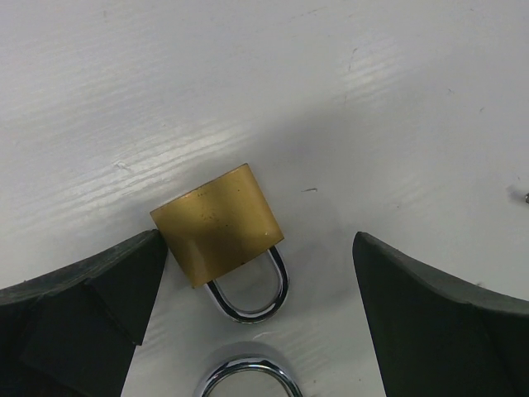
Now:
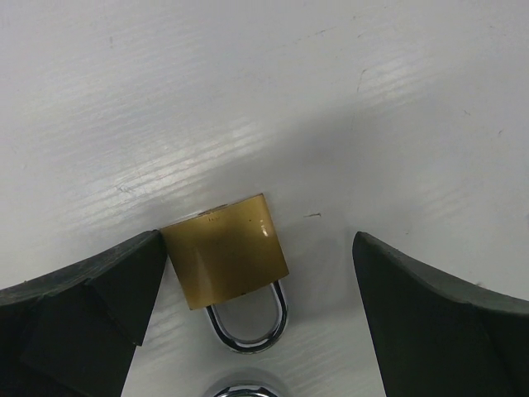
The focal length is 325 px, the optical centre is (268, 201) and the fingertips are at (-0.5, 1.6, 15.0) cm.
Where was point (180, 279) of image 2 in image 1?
[180, 261]
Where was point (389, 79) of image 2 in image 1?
[379, 59]
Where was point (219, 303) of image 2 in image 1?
[219, 276]
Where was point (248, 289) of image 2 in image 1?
[246, 257]
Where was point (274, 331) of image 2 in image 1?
[275, 299]
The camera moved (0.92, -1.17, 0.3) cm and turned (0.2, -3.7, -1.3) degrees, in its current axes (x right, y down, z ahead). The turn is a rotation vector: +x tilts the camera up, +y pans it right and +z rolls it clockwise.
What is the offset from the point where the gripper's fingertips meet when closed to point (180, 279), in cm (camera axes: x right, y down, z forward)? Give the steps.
In image 1: (180, 261)
Lens distortion: small
Without the rotation = (180, 261) rotated by (-0.2, 3.7, 1.3) degrees = (201, 259)
Disparity in x = 201 - 180 = 21 px
Pixels from centre = 201 - 268 = -67 px
Depth = (focal length * move right - pixels from centre * move ahead) / disparity = (325 * 0.92 - (-67) * 0.3) / 21 = (299 - (-20.1)) / 21 = 319.1 / 21 = 15.2 cm
Right of the camera = (x - centre x) * depth / focal length = (180 - 268) * 15.2 / 325 = -4.1 cm
Down from the camera = (y - centre y) * depth / focal length = (279 - 201) * 15.2 / 325 = 3.6 cm
From the fingertips = (right, down, depth) - fingertips = (-4.1, 3.6, 15.2) - (-0.5, 1.6, 15.0) = (-3.6, 2.0, 0.2) cm
Would closing now pinch that exact spot? maybe
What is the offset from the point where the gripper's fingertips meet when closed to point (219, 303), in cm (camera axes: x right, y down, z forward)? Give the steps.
In image 1: (219, 276)
Lens distortion: small
Without the rotation = (219, 276) rotated by (-0.2, 3.7, 1.3) degrees = (239, 276)
Disparity in y = 276 - 303 = -27 px
Pixels from centre = 276 - 201 = 75 px
Depth = (focal length * move down - pixels from centre * move ahead) / disparity = (325 * (-1.17) - 75 * 0.3) / (-27) = (-380.25 - 22.5) / (-27) = -402.75 / (-27) = 14.9 cm
Right of the camera = (x - centre x) * depth / focal length = (219 - 268) * 14.9 / 325 = -2.2 cm
Down from the camera = (y - centre y) * depth / focal length = (303 - 201) * 14.9 / 325 = 4.7 cm
From the fingertips = (right, down, depth) - fingertips = (-2.2, 4.7, 14.9) - (-0.5, 1.6, 15.0) = (-1.7, 3.1, -0.1) cm
Would closing now pinch that exact spot? no
